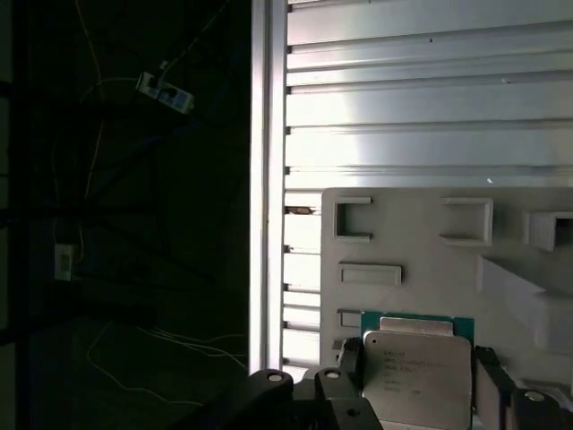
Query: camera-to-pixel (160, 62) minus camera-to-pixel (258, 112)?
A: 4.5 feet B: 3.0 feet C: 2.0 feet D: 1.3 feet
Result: B
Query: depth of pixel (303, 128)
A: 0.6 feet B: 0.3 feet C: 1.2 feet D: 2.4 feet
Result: C
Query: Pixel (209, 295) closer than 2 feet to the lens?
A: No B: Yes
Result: A
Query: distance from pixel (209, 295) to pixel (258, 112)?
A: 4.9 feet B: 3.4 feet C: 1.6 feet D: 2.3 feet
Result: B
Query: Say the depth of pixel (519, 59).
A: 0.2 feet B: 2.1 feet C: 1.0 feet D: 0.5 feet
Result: C
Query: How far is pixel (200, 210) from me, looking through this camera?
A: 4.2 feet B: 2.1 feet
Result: A
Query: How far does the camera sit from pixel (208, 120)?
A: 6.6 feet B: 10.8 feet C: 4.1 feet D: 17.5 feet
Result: C
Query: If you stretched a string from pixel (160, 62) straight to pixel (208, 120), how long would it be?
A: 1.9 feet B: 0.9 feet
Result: B
